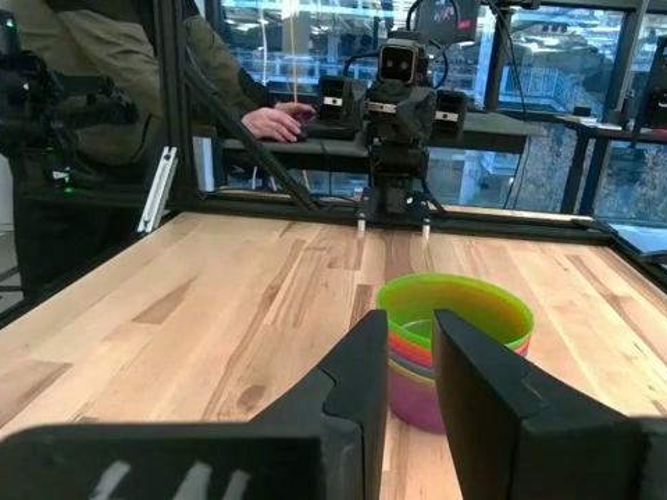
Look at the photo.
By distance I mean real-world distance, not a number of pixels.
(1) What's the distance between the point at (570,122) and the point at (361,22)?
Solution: The 3D distance between the point at (570,122) and the point at (361,22) comes to 1.7 metres.
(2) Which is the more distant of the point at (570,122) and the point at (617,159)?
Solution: As for the point at (570,122) and the point at (617,159), the farther away is the point at (617,159).
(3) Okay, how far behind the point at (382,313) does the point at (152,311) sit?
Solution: The additional distance from the camera to the point at (152,311), beyond the point at (382,313), is 0.4 metres.
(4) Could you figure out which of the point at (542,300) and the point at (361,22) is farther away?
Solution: Between the point at (542,300) and the point at (361,22), the one lying at greater depth is the point at (361,22).
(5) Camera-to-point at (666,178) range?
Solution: The depth of the point at (666,178) is 3.2 metres.
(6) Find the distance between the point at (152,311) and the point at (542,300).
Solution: The distance separating the point at (152,311) and the point at (542,300) is roughly 0.4 metres.
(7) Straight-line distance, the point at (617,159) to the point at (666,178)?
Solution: Measured point to point, the point at (617,159) and the point at (666,178) are 0.4 metres apart.
